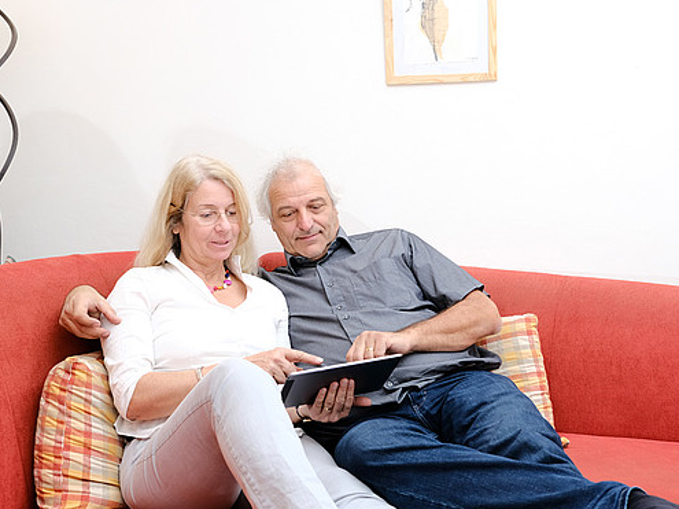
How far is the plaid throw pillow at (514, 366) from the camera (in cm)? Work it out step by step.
Endpoints: (532, 313), (552, 427)
Actual size ≈ 32.4 cm
Size in the image = sqrt((552 - 532)^2 + (427 - 313)^2) = 116 px
Focal length ≈ 800 px
Depth = focal length * actual size / size in the image = 800 * 32.4 / 116 = 223.4 cm
